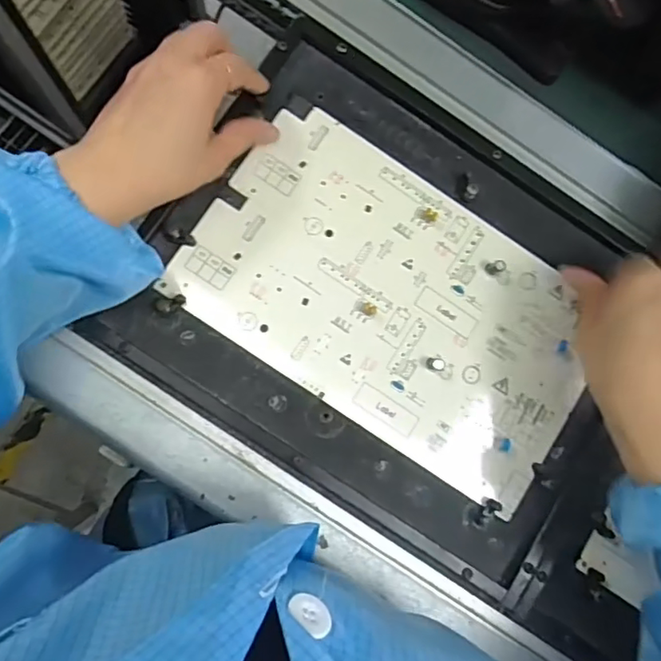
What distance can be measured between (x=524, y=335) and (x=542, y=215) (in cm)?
10.2

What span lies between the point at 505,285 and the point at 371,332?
0.105 meters

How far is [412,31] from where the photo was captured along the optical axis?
0.421 m

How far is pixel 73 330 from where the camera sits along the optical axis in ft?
1.255

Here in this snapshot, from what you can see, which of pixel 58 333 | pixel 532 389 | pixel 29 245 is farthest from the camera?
pixel 532 389

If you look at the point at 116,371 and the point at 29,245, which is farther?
the point at 116,371

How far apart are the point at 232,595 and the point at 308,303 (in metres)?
0.214

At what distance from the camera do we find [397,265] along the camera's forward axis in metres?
0.412

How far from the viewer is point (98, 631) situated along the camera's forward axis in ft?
0.778

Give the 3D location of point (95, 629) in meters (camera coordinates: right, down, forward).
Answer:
(-0.097, 0.123, 0.237)

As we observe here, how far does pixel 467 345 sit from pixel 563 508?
0.130 metres

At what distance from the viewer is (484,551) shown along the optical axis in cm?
39.7

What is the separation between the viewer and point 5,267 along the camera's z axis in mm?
270

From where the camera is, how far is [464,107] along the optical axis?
423 millimetres

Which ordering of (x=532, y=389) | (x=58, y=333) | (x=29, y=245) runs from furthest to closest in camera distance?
(x=532, y=389)
(x=58, y=333)
(x=29, y=245)

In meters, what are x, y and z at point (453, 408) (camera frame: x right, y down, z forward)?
(0.086, 0.055, 0.407)

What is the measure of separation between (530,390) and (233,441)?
0.694 feet

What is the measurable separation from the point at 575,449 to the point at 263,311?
239 millimetres

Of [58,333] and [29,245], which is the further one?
[58,333]

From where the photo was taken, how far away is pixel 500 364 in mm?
410

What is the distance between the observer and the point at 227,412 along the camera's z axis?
1.275 feet

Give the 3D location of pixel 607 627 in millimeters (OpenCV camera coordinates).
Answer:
(183, 197, 381)
